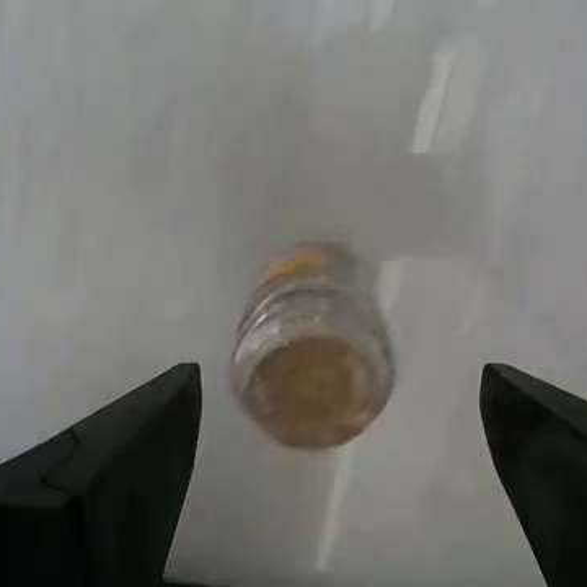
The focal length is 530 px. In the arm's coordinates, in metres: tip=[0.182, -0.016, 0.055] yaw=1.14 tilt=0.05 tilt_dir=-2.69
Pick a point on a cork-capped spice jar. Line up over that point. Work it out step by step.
Cork-capped spice jar: at (312, 346)
Where the gripper would land: (346, 384)
Offset right in the image ≈ -0.008 m
Offset up in the image ≈ 0.007 m
Image right, in the arm's axes = (cos(yaw), sin(yaw)) = (cos(1.14), sin(1.14)) = (0.418, 0.909)
Image up, in the arm's axes = (-sin(yaw), cos(yaw)) = (-0.909, 0.418)
Move = offset right × image right + offset up × image up = -0.008 × (0.418, 0.909) + 0.007 × (-0.909, 0.418) = (-0.010, -0.004) m
Target = tip + move = (0.182, -0.016) + (-0.010, -0.004) = (0.172, -0.020) m
Length of the move = √((-0.010)² + (-0.004)²) = 0.011 m
Lined up before moving (within 0.02 m)? 0.011 < 0.02, so yes
